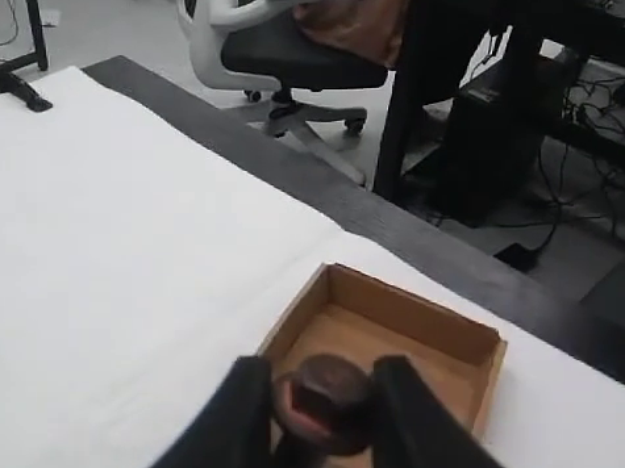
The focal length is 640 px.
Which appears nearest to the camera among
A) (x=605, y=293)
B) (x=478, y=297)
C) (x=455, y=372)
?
(x=455, y=372)

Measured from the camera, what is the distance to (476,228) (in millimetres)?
1792

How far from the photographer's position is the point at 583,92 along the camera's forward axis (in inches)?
94.98

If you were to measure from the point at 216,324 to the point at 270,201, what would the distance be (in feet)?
0.548

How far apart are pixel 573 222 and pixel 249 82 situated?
3.335ft

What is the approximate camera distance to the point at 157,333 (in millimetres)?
503

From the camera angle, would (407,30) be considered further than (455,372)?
Yes

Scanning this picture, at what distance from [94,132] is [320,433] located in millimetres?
642

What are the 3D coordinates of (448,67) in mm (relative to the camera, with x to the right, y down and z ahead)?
(361, -443, 1710)

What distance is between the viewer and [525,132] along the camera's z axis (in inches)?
70.89

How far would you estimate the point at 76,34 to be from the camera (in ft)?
7.685

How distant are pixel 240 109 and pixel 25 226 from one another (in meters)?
1.352

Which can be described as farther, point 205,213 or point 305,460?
point 205,213

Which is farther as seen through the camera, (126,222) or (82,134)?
(82,134)

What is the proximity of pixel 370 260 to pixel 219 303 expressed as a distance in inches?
5.77

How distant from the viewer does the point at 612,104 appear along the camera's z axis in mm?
2352

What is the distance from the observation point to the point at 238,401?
97mm

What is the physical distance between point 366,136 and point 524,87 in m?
0.506

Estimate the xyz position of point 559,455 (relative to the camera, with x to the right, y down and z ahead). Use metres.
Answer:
(0.176, 0.158, 0.462)

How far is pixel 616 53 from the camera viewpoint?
45.56 inches

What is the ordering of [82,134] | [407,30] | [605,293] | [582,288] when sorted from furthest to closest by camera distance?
[582,288], [407,30], [605,293], [82,134]

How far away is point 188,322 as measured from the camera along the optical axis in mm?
514

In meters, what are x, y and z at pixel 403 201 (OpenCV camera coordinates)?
(0.253, -0.090, 1.790)
